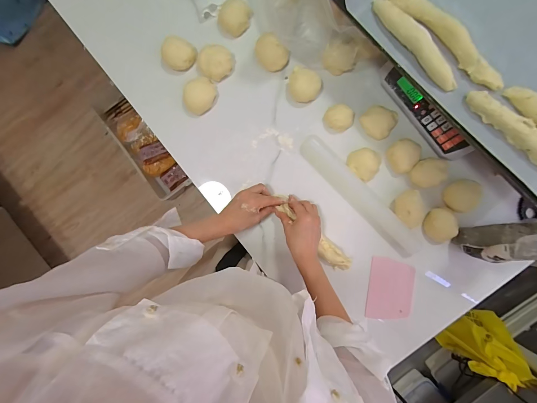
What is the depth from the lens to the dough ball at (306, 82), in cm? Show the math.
Edges: (304, 67), (304, 103)
Real size parallel to the image plane ≈ 7.4 cm
Size in pixels = 103 − 67 = 36 px
Focal length ≈ 260 px
Distance from the camera = focal length × real size / size in pixels = 260 × 7.4 / 36 = 53.4 cm
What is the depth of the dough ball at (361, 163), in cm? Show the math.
Edges: (351, 151), (376, 174)
Real size parallel to the image plane ≈ 6.9 cm
Size in pixels = √((376 − 351)² + (174 − 151)²) = 34 px
Distance from the camera = focal length × real size / size in pixels = 260 × 6.9 / 34 = 52.8 cm
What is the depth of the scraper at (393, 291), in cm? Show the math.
Edges: (390, 259), (383, 319)
Real size parallel to the image plane ≈ 12.9 cm
Size in pixels = √((390 − 383)² + (319 − 259)²) = 60 px
Distance from the camera = focal length × real size / size in pixels = 260 × 12.9 / 60 = 55.9 cm
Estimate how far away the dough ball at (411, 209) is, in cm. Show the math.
Edges: (409, 189), (409, 228)
Real size parallel to the image plane ≈ 8.1 cm
Size in pixels = 228 − 189 = 39 px
Distance from the camera = focal length × real size / size in pixels = 260 × 8.1 / 39 = 54.0 cm
